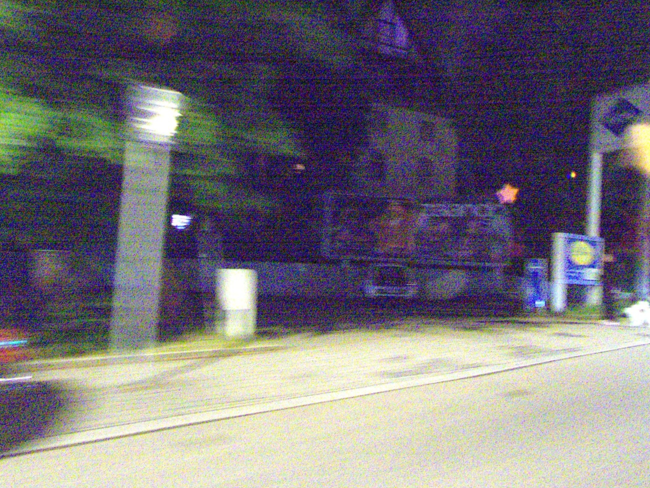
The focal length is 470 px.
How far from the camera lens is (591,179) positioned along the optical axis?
49.8 feet

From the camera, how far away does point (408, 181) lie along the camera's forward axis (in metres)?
28.3

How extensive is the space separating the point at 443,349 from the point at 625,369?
243 centimetres

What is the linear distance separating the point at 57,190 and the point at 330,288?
15.0 metres

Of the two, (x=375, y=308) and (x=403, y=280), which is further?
(x=403, y=280)

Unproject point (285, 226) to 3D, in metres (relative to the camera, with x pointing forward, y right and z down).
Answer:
(21.37, -1.84, -0.77)

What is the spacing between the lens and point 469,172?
203ft

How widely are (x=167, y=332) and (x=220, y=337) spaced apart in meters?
0.95

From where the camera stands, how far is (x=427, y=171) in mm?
29008

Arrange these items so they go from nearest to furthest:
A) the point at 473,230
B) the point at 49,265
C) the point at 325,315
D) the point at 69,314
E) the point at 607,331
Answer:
the point at 69,314 → the point at 607,331 → the point at 325,315 → the point at 49,265 → the point at 473,230

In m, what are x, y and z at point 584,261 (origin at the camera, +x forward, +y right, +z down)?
(13.99, 7.55, 0.50)

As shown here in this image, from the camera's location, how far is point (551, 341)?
8.48 metres

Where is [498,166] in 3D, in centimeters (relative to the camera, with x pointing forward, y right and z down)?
(1622, 586, -252)

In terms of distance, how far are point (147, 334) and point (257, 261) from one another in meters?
13.1

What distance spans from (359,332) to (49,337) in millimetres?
5252

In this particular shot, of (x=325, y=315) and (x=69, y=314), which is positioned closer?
(x=69, y=314)

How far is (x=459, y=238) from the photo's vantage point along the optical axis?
2002cm

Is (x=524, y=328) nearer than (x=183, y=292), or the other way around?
(x=524, y=328)

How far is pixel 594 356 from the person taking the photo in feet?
24.7

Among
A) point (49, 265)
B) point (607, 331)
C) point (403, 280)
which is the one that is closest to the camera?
point (607, 331)

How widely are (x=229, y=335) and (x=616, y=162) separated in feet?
47.3

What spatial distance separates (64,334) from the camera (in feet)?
20.9

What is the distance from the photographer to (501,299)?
18240 mm
